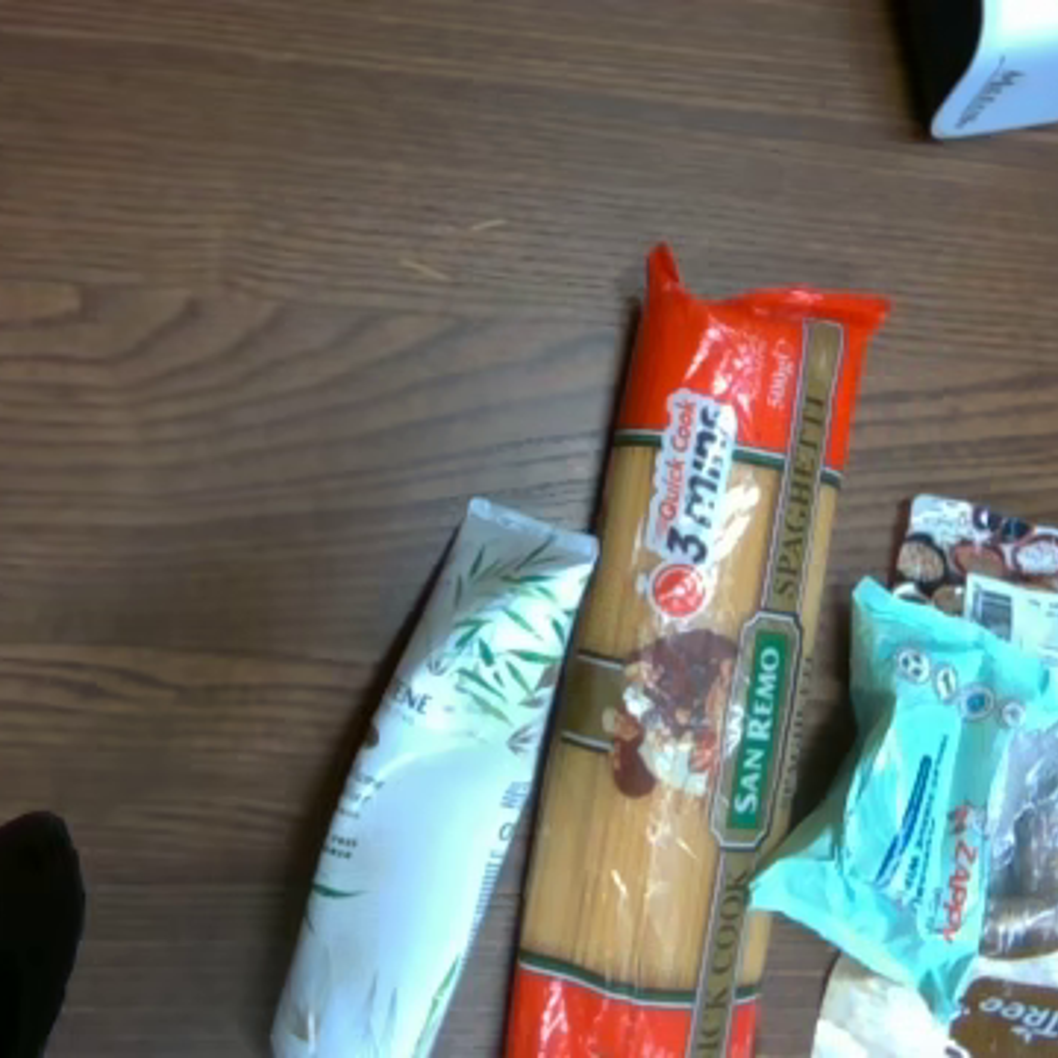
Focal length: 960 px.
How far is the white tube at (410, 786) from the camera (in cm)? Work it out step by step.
True span ≈ 5.5 cm
Opposite edges: (353, 765), (512, 826)
Apparent span = sqrt((512 - 353)^2 + (826 - 765)^2) = 170 px
Distance = focal length * true span / apparent span = 960 * 5.5 / 170 = 31.1 cm
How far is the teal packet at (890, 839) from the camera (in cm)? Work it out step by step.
True span ≈ 12.1 cm
Opposite edges: (847, 954), (972, 627)
Apparent span = sqrt((972 - 847)^2 + (954 - 627)^2) = 350 px
Distance = focal length * true span / apparent span = 960 * 12.1 / 350 = 33.2 cm
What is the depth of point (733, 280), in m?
0.363
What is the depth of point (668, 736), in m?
0.316
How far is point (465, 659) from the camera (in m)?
0.288
